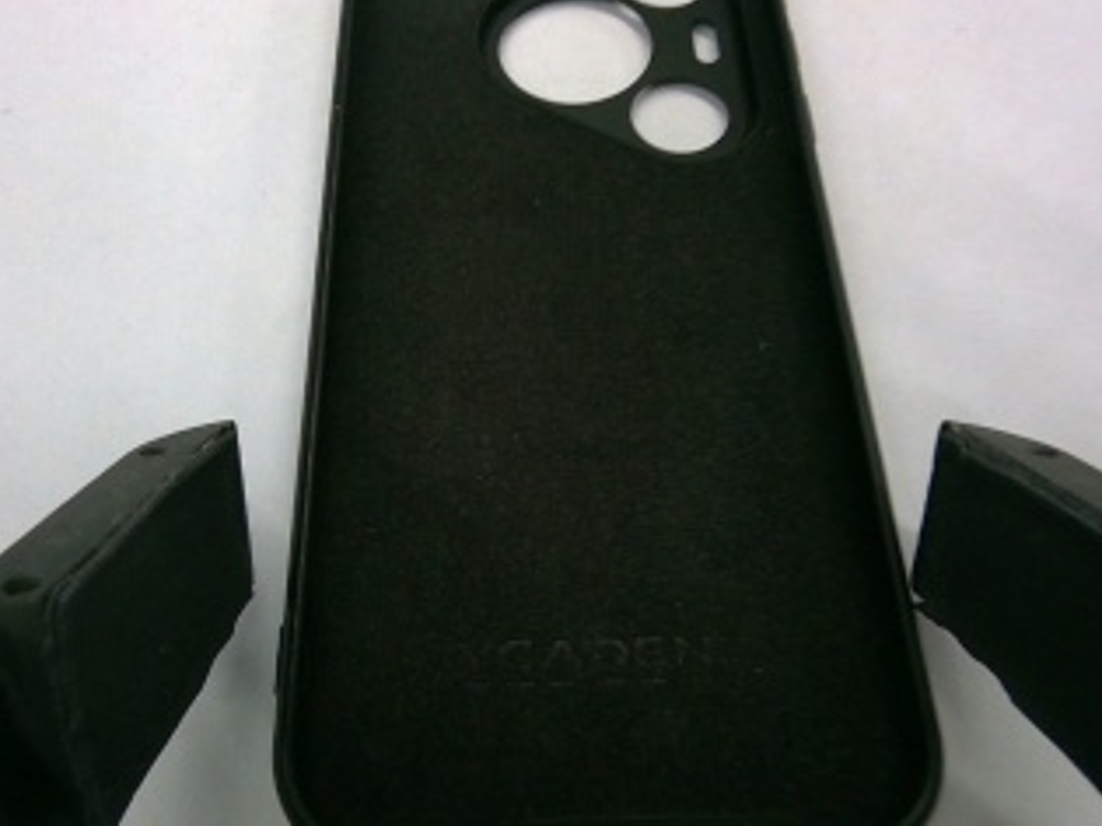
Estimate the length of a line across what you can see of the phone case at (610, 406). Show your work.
True size ≈ 8.4 cm
Opposite edges: (309, 406), (869, 406)
Size in the image = 869 − 309 = 560 px
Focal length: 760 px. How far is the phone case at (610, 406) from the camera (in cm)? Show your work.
Depth = focal length × true size / size in the image = 760 × 8.4 / 560 = 11.4 cm
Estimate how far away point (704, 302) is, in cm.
12.2
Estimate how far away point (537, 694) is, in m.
0.087
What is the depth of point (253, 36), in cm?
14.9
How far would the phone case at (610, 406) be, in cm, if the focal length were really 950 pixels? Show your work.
Depth = focal length × true size / size in the image = 950 × 8.4 / 560 = 14.2 cm
